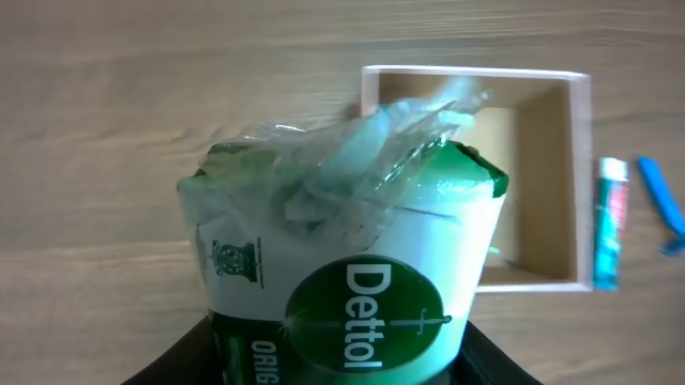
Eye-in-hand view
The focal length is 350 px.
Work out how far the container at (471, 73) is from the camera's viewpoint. Roughly 298 mm.
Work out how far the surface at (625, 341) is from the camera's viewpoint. Roughly 399 mm.
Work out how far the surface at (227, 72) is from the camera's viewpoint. Roughly 383 mm.
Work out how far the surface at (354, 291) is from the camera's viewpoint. Roughly 61 mm.
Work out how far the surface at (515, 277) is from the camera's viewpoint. Roughly 333 mm.
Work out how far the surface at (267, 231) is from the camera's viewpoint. Roughly 59 mm.
